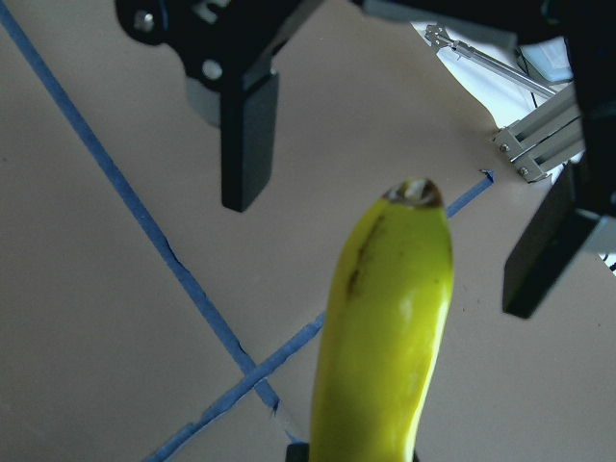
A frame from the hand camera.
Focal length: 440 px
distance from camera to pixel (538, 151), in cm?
46.8 cm
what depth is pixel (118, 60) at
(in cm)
35.1 cm
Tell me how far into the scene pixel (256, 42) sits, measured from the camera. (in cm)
10.2 cm
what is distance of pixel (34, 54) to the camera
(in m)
0.324 m
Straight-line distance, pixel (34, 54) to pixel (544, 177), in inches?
19.4 in
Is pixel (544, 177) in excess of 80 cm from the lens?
nope
